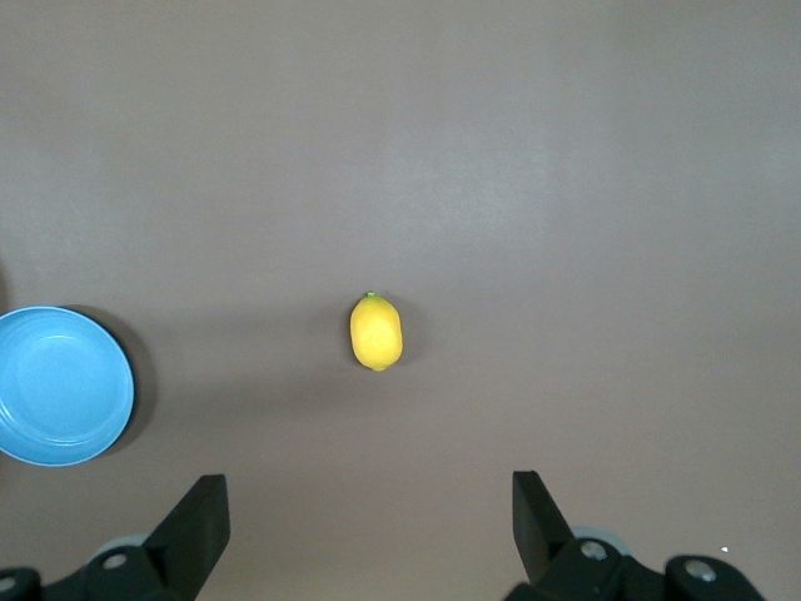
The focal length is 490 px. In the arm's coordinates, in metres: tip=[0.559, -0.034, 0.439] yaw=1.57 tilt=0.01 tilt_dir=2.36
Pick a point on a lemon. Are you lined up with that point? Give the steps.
Lemon: pixel (377, 337)
Spot straight below the gripper: (387, 319)
Offset right in the picture ≈ -0.012 m
Offset up in the picture ≈ -0.020 m
Picture right, in the arm's axes = (cos(yaw), sin(yaw)) = (cos(1.57), sin(1.57)) = (0.001, 1.000)
Picture up, in the arm's axes = (-sin(yaw), cos(yaw)) = (-1.000, 0.001)
Move = offset right * picture right + offset up * picture up = -0.012 * (0.001, 1.000) + (-0.020) * (-1.000, 0.001) = (0.020, -0.012) m
Target = tip + move = (0.559, -0.034) + (0.020, -0.012) = (0.579, -0.046) m
Distance to move = sqrt(0.020^2 + (-0.012)^2) = 0.023 m
Lined up (within 0.02 m)? 0.023 >= 0.02, so no
